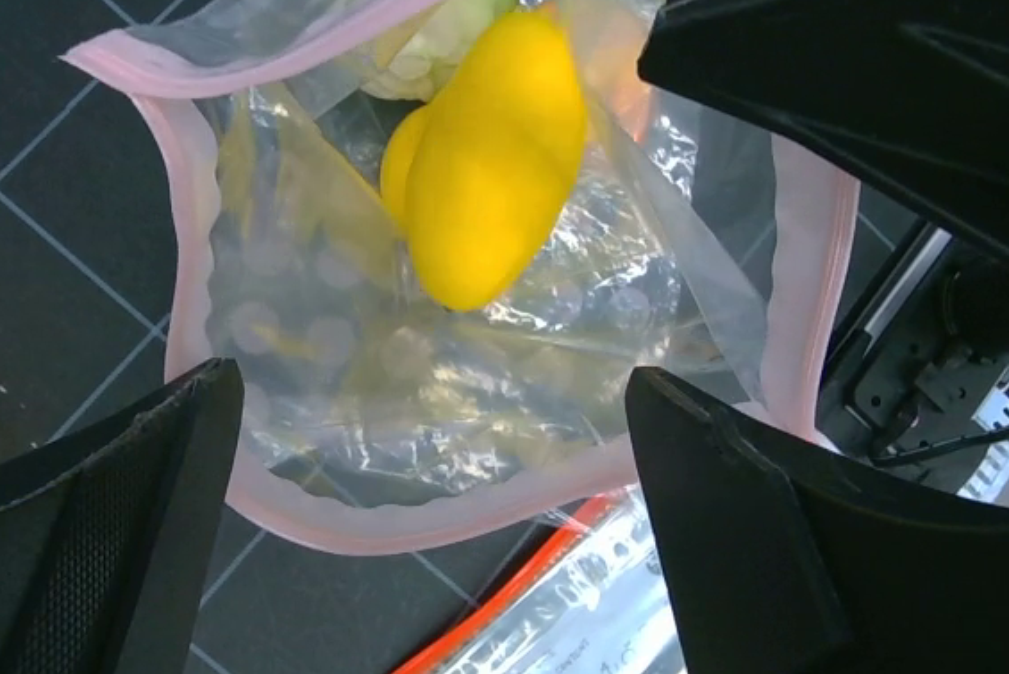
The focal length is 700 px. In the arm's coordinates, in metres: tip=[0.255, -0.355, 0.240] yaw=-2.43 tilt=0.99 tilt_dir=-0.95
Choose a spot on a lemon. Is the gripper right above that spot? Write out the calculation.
Lemon: pixel (481, 163)
Going straight down, the gripper lands at: (381, 368)
Gap right in the image ≈ 0.027 m
Gap up in the image ≈ 0.071 m
Image right, in the arm's axes = (cos(yaw), sin(yaw)) = (cos(-2.43), sin(-2.43)) = (-0.757, -0.653)
Image up, in the arm's axes = (-sin(yaw), cos(yaw)) = (0.653, -0.757)
Move = gap right × image right + gap up × image up = 0.027 × (-0.757, -0.653) + 0.071 × (0.653, -0.757) = (0.026, -0.071) m
Target = tip + move = (0.255, -0.355) + (0.026, -0.071) = (0.281, -0.426) m
Distance to move = √(0.026² + (-0.071)²) = 0.076 m
Lined up (within 0.02 m)? 0.076 ≥ 0.02, so no
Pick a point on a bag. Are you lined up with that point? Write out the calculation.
Bag: pixel (409, 426)
Going straight down, the gripper lands at: (381, 368)
Gap right in the image ≈ 0.014 m
Gap up in the image ≈ -0.028 m
Image right, in the arm's axes = (cos(yaw), sin(yaw)) = (cos(-2.43), sin(-2.43)) = (-0.757, -0.653)
Image up, in the arm's axes = (-sin(yaw), cos(yaw)) = (0.653, -0.757)
Move = gap right × image right + gap up × image up = 0.014 × (-0.757, -0.653) + (-0.028) × (0.653, -0.757) = (-0.029, 0.012) m
Target = tip + move = (0.255, -0.355) + (-0.029, 0.012) = (0.226, -0.343) m
Distance to move = √((-0.029)² + 0.012²) = 0.031 m
Lined up (within 0.02 m)? 0.031 ≥ 0.02, so no
